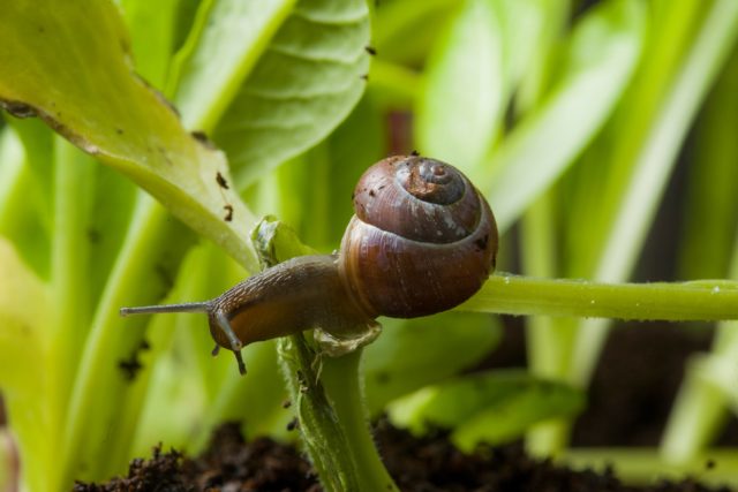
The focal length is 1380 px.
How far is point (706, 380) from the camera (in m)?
0.28
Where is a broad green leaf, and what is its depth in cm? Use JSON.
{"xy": [487, 407], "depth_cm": 23.0}
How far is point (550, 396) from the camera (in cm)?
22.8
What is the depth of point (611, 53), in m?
0.25
